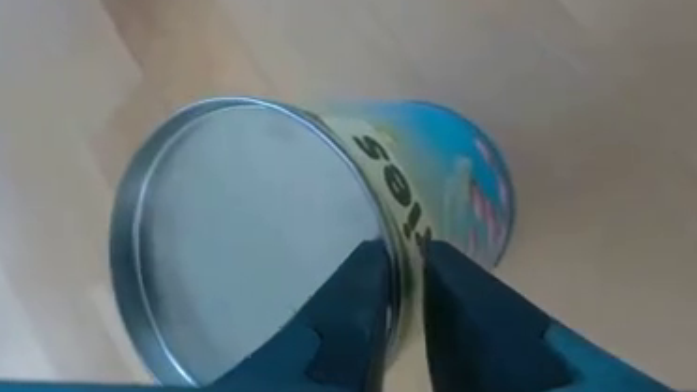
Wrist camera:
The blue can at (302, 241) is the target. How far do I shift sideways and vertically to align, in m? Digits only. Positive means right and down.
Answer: -0.018, -0.005
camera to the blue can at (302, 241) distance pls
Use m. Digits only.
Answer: 0.108
